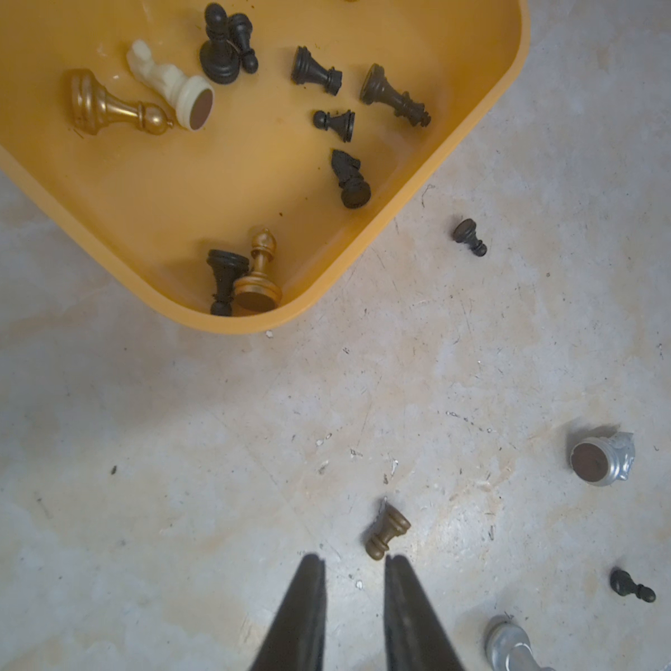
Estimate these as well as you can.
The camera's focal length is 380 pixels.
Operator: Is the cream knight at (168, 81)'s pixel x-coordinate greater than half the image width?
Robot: no
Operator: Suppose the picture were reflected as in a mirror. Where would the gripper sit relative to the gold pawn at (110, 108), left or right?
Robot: left
